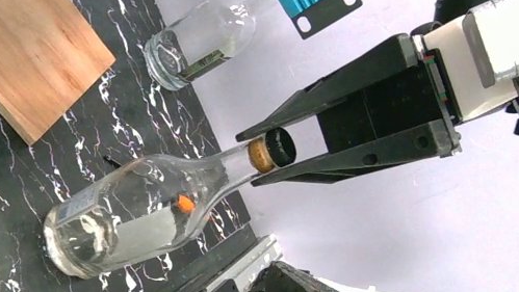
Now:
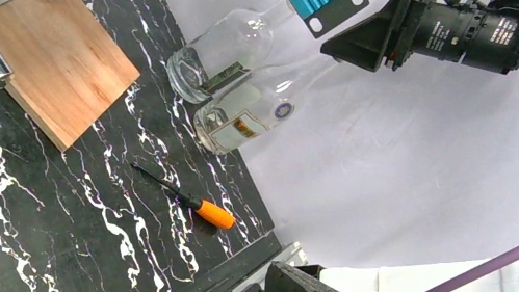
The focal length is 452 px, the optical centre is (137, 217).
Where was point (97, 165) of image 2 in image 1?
[67, 159]
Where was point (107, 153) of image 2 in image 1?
[79, 145]
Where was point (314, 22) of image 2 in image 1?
[302, 21]
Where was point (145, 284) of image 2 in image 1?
[116, 285]
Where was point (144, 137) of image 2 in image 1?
[118, 128]
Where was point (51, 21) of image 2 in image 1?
[19, 0]
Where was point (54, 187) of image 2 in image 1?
[20, 184]
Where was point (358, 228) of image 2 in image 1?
[334, 223]
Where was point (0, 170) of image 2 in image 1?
out of view
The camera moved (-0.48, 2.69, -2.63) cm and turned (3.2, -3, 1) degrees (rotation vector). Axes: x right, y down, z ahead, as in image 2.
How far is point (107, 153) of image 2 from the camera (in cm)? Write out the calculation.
In image 1: (79, 145)
Lens distortion: small
Corrected for the turn = (79, 145) rotated by (-3.2, 3, -1) degrees = (102, 172)
Parallax in y = 172 - 153 = 19 px
Pixels from centre = 172 - 217 = -45 px
Depth = (focal length × move down - pixels from centre × move ahead) / parallax = (452 × 2.69 - (-45) × (-2.63)) / 19 = (1215.88 - 118.35) / 19 = 1097.53 / 19 = 57.8 cm
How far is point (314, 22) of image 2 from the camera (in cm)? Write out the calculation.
In image 1: (302, 21)
Lens distortion: small
Corrected for the turn = (302, 21) rotated by (-3.2, 3, -1) degrees = (322, 44)
Parallax in y = 44 - 22 = 22 px
Pixels from centre = 44 - 217 = -173 px
Depth = (focal length × move down - pixels from centre × move ahead) / parallax = (452 × 2.69 - (-173) × (-2.63)) / 22 = (1215.88 - 454.99) / 22 = 760.89 / 22 = 34.6 cm
